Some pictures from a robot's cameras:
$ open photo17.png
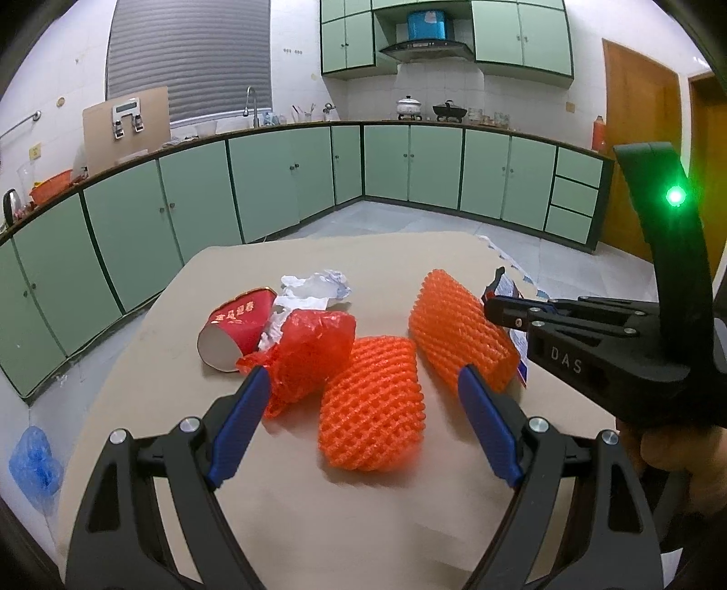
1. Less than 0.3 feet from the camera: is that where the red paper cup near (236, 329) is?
No.
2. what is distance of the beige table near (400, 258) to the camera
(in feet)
The beige table near (400, 258) sits about 1.4 feet away.
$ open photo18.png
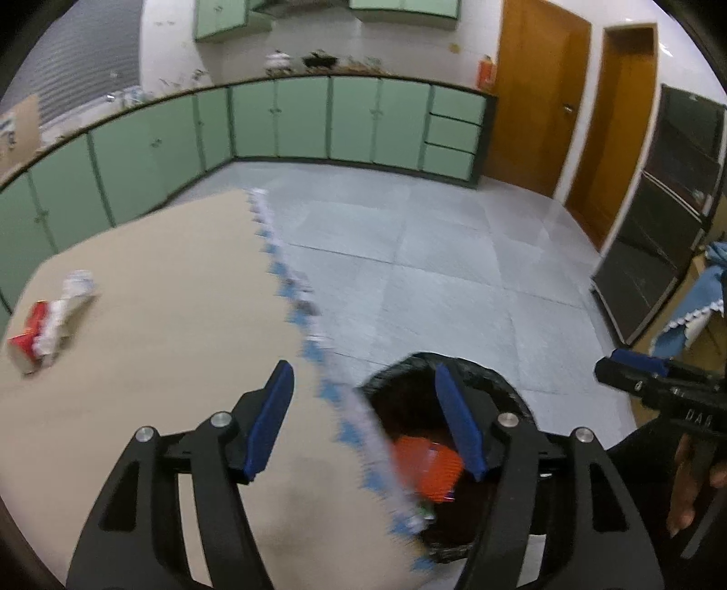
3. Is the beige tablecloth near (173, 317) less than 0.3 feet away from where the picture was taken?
No.
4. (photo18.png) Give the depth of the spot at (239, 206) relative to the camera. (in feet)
The depth is 1.2 feet.
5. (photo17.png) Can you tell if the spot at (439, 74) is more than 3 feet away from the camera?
Yes.
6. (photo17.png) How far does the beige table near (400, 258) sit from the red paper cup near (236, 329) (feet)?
Straight line: 0.9 feet.
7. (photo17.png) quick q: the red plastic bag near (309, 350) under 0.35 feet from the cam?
No.
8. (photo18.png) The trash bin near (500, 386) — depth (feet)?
Maybe 1.4 feet.
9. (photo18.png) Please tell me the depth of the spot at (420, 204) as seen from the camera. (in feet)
Roughly 5.4 feet from the viewpoint.
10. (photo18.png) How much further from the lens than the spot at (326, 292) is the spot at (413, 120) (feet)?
by 2.3 feet
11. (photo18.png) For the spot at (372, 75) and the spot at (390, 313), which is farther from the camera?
The spot at (372, 75) is the farther one.
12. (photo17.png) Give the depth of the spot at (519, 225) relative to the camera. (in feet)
The spot at (519, 225) sits about 6.3 feet away.
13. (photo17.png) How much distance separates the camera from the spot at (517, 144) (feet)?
5.3 feet or so.
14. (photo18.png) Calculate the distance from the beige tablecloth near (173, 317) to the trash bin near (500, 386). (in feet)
roughly 1.6 feet
